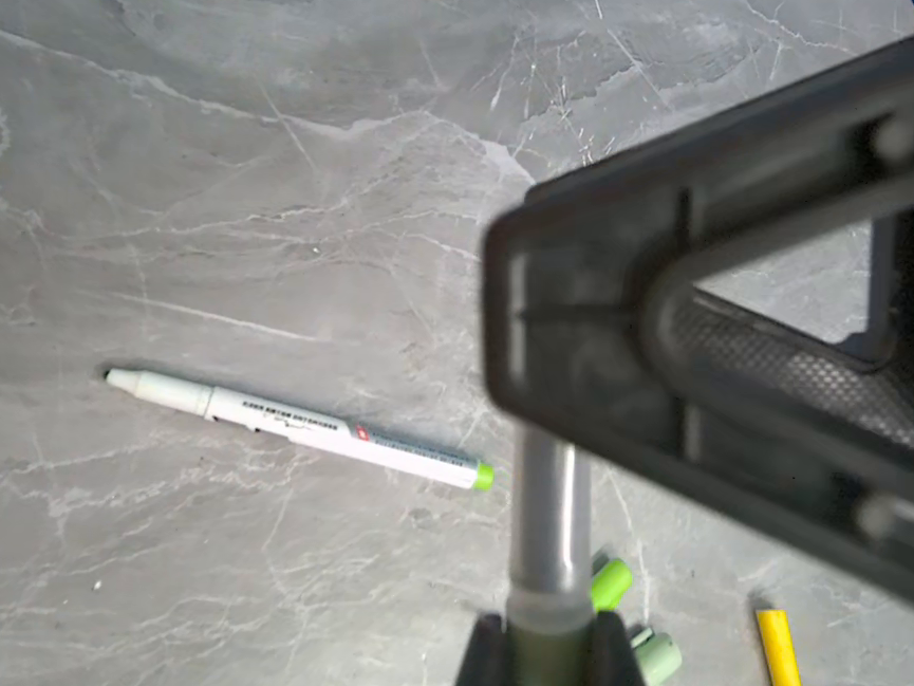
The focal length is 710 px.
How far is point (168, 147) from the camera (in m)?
0.25
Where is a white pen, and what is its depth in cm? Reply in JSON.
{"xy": [219, 404], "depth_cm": 22.4}
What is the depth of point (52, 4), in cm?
24.0
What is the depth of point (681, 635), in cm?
29.1
